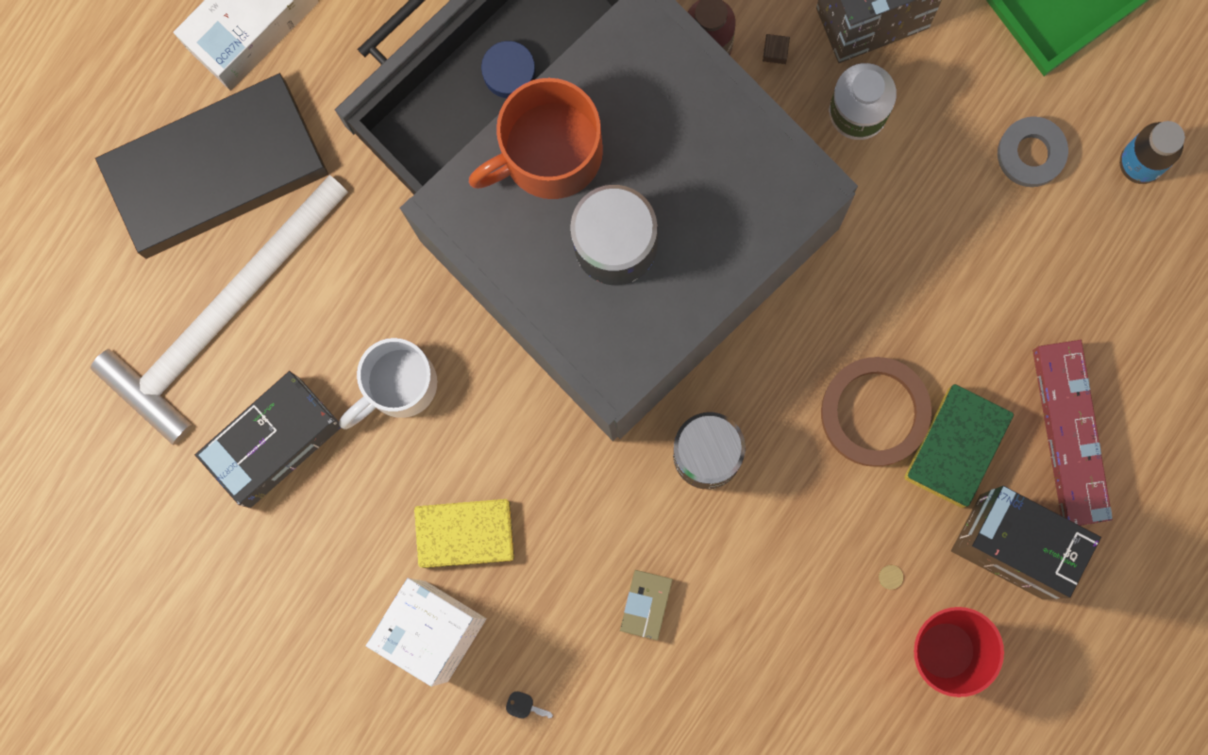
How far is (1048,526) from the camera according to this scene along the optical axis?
240.6 cm

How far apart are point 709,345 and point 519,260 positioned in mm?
220

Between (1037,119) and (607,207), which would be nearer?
(607,207)

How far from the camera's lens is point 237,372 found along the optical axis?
261.1 cm

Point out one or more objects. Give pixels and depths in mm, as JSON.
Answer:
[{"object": "box", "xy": [1072, 432], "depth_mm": 2549}, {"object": "cylinder", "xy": [507, 68], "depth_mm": 2487}]

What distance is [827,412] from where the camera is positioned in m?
2.572

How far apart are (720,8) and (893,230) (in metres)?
0.289

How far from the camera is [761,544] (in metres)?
2.586

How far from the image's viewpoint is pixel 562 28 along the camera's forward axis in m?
2.516

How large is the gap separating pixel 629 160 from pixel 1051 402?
48.1cm

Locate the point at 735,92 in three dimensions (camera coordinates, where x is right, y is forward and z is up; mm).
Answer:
(118, 2408, 255)

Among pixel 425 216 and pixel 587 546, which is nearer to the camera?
pixel 425 216

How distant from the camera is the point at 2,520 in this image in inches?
102.46

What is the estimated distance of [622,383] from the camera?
2386mm

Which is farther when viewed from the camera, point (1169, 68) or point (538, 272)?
point (1169, 68)

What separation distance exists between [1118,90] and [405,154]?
0.700 m

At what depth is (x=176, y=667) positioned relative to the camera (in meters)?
2.586

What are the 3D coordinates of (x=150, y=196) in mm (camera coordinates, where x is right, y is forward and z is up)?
(-436, 2582, 174)
